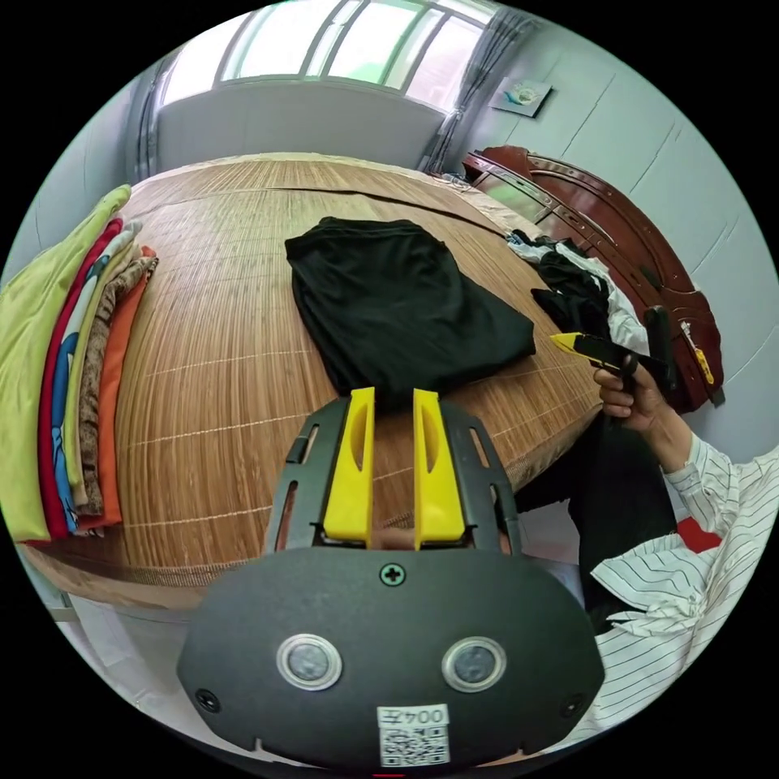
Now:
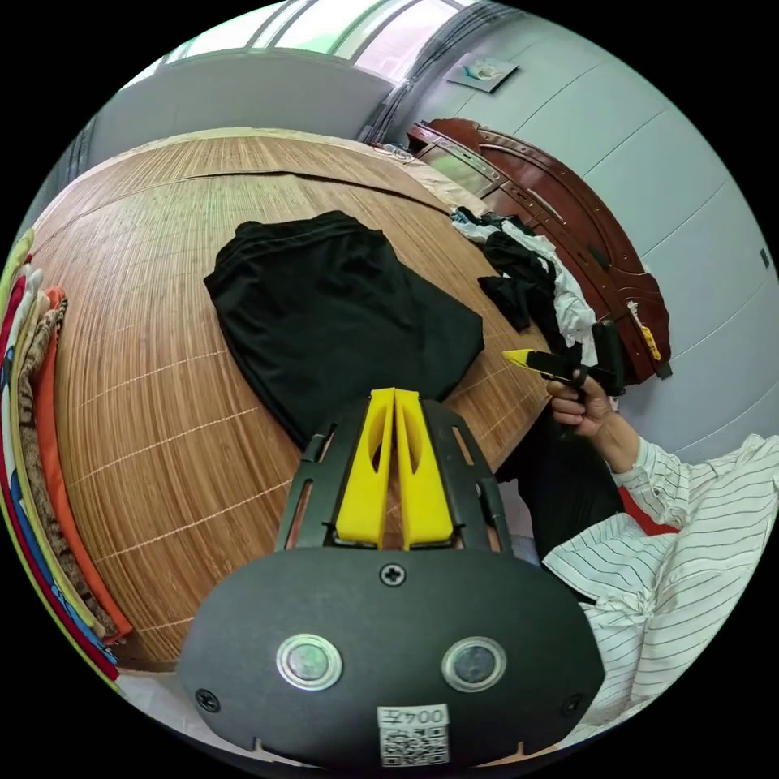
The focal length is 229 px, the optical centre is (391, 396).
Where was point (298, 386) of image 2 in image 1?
[360, 338]
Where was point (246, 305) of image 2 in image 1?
[323, 276]
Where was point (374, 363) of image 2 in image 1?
[429, 335]
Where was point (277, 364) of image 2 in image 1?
[345, 320]
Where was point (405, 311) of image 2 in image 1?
[459, 301]
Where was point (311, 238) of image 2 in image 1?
[379, 234]
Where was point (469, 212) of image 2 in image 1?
[524, 234]
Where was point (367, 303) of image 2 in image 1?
[426, 290]
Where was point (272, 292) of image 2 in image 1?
[346, 270]
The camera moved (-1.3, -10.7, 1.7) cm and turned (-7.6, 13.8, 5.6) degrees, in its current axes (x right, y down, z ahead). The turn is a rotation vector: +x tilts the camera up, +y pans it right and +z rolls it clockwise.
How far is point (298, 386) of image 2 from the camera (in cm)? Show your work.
In image 1: (360, 338)
Lens distortion: small
With the camera's turn undone = (360, 338) rotated by (7.6, -13.8, -5.6) degrees = (290, 305)
Parallax in y = 305 - 386 = -81 px
Pixels from centre = 305 - 396 = -91 px
Depth = (focal length * move down - pixels from centre * move ahead) / parallax = (229 * (-10.7) - (-91) * 1.7) / (-81) = (-2450.3 - (-154.7)) / (-81) = -2295.6 / (-81) = 28.3 cm
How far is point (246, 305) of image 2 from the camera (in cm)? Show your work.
In image 1: (323, 276)
Lens distortion: too large to triangulate
Depth by eye: about 26.9 cm
